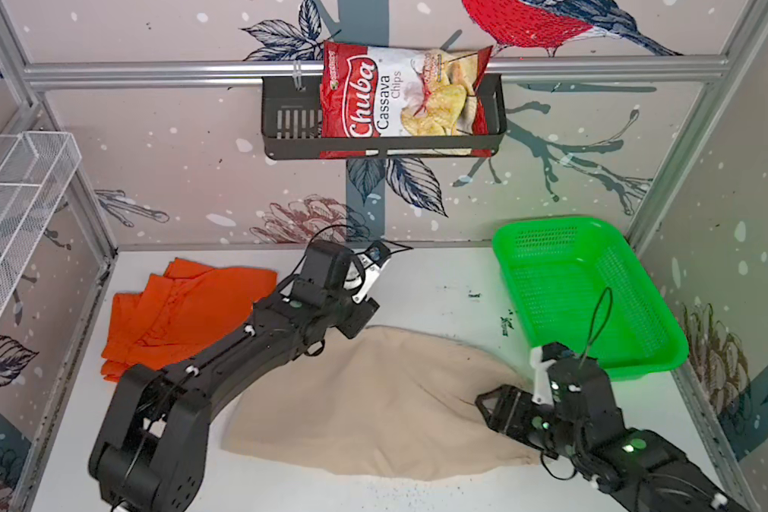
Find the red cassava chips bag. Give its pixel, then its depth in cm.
(370, 90), 88.9 cm
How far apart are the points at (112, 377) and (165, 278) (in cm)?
23.5
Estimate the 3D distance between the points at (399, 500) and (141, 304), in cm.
61.2
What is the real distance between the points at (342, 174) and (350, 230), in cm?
14.5
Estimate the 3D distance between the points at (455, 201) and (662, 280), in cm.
47.2
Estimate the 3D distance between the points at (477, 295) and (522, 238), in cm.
15.4
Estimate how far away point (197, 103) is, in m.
1.016
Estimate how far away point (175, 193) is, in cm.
116.9
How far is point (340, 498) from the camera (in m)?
0.879
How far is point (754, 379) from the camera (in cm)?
91.4
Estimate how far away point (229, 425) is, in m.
0.959
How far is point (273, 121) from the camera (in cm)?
95.5
